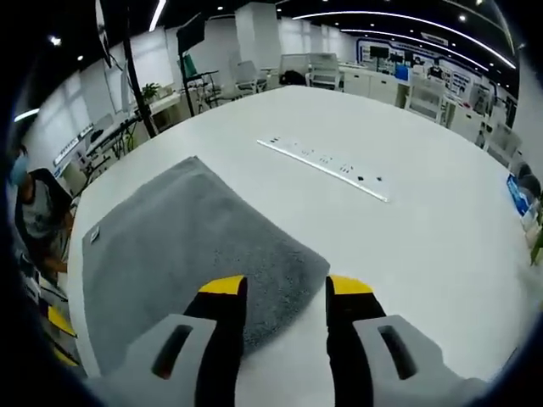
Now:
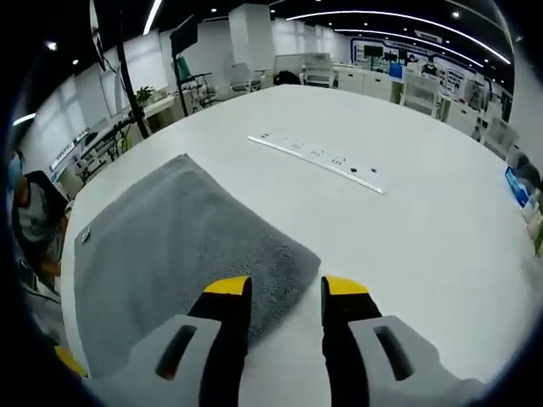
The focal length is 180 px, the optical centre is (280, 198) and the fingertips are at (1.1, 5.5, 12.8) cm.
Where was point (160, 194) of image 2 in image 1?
[170, 196]
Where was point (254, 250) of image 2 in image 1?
[269, 255]
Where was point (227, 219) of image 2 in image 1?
[242, 224]
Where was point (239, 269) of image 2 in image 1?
[255, 272]
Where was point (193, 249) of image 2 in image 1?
[209, 252]
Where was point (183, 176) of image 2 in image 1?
[196, 179]
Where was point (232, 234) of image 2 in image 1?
[247, 239]
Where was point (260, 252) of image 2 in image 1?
[274, 257]
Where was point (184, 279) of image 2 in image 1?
[200, 281]
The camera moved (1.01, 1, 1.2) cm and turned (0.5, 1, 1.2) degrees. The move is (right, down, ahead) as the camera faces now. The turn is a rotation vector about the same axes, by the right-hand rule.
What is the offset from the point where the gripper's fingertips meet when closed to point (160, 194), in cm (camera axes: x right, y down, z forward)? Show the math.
In image 1: (170, 196)
Lens distortion: too large to triangulate
Depth: about 25.7 cm
Right of the camera: about -20.5 cm
Down from the camera: about -0.7 cm
Offset = (right, down, depth) - fingertips = (-20.5, -0.7, 25.7) - (1.1, 5.5, 12.8) = (-21.6, -6.2, 12.9) cm
Would closing now pinch that exact spot? no
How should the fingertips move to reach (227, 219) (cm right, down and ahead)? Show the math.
In image 1: (242, 224)
Lens distortion: too large to triangulate
Depth: about 20.8 cm
Right of the camera: about -6.3 cm
Down from the camera: about 2.4 cm
Offset = (right, down, depth) - fingertips = (-6.3, 2.4, 20.8) - (1.1, 5.5, 12.8) = (-7.4, -3.1, 8.0) cm
Would closing now pinch that exact spot? no
